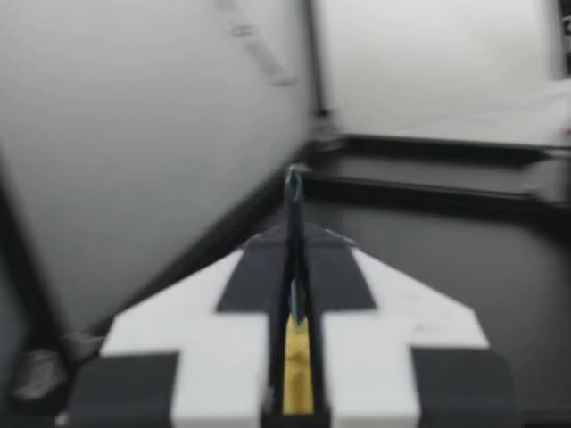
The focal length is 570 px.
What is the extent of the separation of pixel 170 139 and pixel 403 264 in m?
0.262

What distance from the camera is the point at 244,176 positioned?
27.82 inches

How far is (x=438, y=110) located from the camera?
91.8 cm

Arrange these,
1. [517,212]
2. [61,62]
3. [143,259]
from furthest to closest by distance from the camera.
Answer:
1. [517,212]
2. [143,259]
3. [61,62]

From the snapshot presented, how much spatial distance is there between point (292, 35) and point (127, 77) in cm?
34.8

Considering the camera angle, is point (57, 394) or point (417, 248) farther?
point (417, 248)

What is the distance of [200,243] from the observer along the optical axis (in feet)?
2.043

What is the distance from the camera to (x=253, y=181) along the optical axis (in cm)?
73.0

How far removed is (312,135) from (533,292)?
1.484ft

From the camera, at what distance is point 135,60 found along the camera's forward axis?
0.504 m

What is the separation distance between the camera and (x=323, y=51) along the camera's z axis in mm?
847

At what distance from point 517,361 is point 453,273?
12.7 cm

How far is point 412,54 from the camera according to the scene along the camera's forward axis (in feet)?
2.889

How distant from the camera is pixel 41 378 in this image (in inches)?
17.44

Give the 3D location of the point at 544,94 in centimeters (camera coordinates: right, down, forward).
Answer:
(38.0, -18.4, 89.4)

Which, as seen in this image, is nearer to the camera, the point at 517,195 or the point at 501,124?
the point at 517,195

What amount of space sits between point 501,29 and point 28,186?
713 millimetres

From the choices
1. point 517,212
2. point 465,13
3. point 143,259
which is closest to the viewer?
point 143,259

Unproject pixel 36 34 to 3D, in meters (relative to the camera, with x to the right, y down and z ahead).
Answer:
(-0.192, -0.128, 0.409)

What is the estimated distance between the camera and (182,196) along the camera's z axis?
1.940ft

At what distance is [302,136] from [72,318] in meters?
0.473

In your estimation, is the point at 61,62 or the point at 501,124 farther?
the point at 501,124

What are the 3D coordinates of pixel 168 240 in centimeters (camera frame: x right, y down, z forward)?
(-13.7, 3.0, 57.8)
